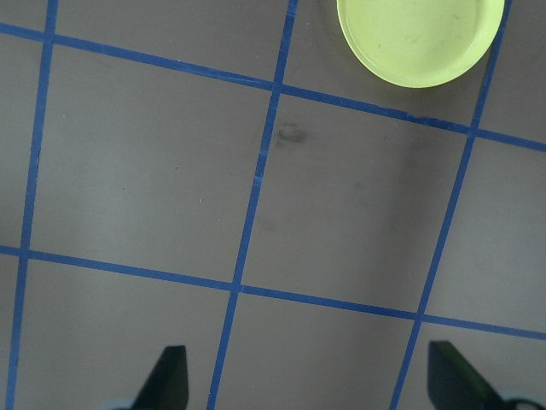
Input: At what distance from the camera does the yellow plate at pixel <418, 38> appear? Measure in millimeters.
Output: Looks like 436 millimeters.
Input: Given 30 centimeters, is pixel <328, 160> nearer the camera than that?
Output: no
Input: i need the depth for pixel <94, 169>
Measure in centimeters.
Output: Around 43.8 centimeters.
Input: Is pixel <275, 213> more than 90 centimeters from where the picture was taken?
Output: no
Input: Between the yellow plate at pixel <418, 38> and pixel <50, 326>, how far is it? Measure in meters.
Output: Somewhere around 0.540 meters.
